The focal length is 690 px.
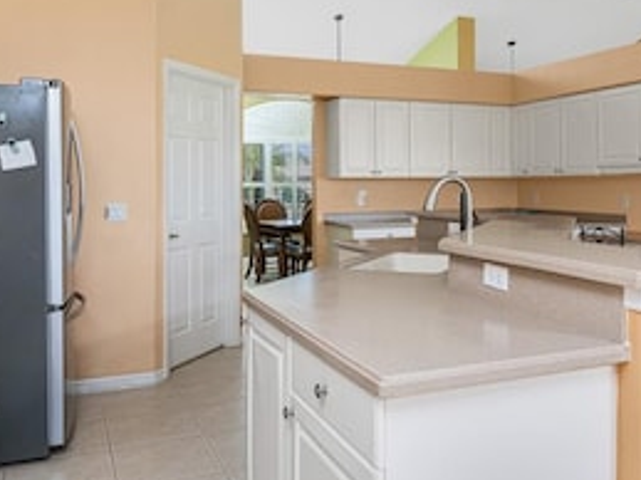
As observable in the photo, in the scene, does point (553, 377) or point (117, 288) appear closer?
point (553, 377)

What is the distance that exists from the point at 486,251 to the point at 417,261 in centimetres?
111

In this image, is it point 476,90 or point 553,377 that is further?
point 476,90

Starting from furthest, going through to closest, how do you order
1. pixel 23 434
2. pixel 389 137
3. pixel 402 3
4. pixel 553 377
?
1. pixel 402 3
2. pixel 389 137
3. pixel 23 434
4. pixel 553 377

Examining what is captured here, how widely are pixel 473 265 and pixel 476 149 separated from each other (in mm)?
4700

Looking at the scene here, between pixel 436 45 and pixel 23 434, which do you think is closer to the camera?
pixel 23 434

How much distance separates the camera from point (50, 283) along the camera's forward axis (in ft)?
10.3

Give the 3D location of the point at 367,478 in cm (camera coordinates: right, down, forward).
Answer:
(10, 48, 146)

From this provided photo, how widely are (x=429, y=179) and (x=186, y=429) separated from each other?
389cm

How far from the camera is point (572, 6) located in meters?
7.27

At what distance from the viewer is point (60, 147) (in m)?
3.10

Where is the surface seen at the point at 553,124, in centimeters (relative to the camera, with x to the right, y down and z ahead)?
(216, -108, 621)

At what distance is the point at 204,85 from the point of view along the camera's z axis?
15.3 ft

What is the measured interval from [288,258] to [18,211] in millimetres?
5241

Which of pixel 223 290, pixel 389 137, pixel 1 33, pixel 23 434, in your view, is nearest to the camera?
pixel 23 434

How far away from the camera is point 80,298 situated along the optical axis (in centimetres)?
386

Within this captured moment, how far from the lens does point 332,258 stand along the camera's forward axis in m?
6.35

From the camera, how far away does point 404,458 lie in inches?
56.4

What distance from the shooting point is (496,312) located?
1948 millimetres

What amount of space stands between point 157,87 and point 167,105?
5.9 inches

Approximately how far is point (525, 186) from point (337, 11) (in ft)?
9.88

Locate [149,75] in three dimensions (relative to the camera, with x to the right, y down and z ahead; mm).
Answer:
(-1030, -1014, 4118)

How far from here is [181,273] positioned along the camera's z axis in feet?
15.2
